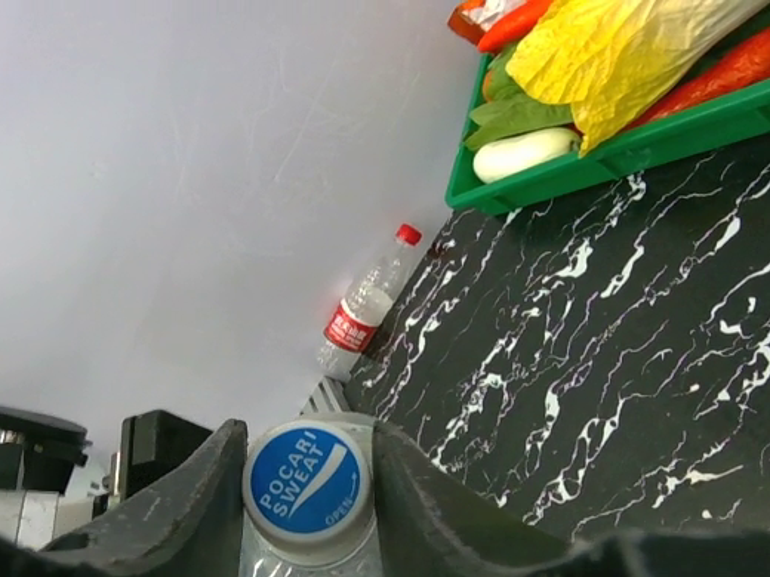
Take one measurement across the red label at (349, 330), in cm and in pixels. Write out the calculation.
Real size ≈ 6.0 cm
Opposite edges: (332, 318), (367, 342)
Size in pixels = √((367 − 332)² + (342 − 318)²) = 42 px
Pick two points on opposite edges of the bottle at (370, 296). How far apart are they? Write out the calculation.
Real size ≈ 24.3 cm
Opposite edges: (324, 374), (412, 228)
Size in pixels = √((412 − 324)² + (374 − 228)²) = 170 px
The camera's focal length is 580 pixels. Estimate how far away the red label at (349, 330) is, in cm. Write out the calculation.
Distance = focal length × real size / size in pixels = 580 × 6.0 / 42 = 82.9 cm
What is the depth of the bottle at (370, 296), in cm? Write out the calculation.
Distance = focal length × real size / size in pixels = 580 × 24.3 / 170 = 82.9 cm
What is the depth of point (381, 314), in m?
0.81
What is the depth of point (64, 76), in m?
0.62
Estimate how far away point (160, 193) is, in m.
0.70
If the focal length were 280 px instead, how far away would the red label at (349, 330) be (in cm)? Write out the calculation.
Distance = focal length × real size / size in pixels = 280 × 6.0 / 42 = 40.0 cm
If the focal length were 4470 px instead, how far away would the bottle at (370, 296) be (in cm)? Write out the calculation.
Distance = focal length × real size / size in pixels = 4470 × 24.3 / 170 = 638.9 cm
